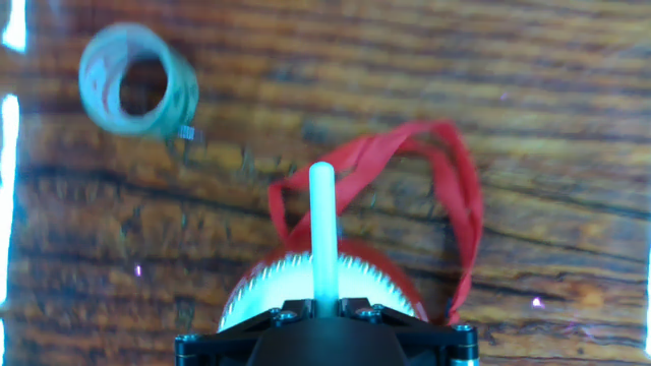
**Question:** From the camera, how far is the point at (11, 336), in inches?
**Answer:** 18.8 in

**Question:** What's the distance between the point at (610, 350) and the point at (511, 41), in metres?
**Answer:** 0.313 m

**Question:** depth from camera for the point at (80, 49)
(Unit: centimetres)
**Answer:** 47.0 cm

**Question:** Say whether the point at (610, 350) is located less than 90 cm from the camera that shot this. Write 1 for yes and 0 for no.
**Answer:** 1

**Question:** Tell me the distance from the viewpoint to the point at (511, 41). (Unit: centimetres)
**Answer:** 44.5 cm

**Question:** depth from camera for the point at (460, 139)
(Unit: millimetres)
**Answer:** 430 mm

